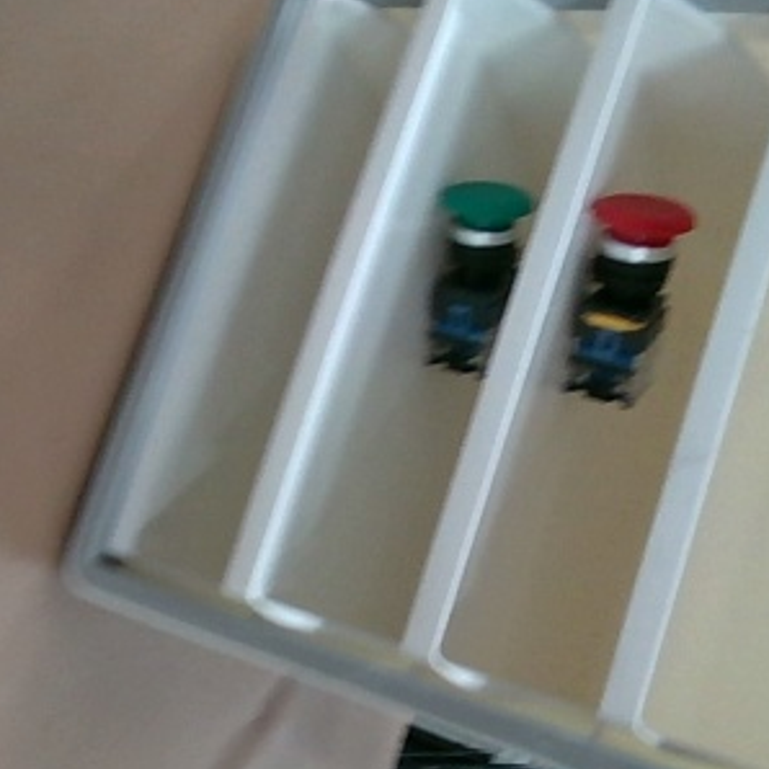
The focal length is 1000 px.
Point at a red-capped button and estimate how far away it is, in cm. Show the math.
Location: (636, 218)
Edges: (599, 220), (695, 220)
Size in the image = 695 - 599 = 96 px
Real size ~ 3.5 cm
Distance = focal length * real size / size in the image = 1000 * 3.5 / 96 = 36.5 cm
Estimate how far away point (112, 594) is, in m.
0.392
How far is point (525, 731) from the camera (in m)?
0.314
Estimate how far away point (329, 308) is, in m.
0.364
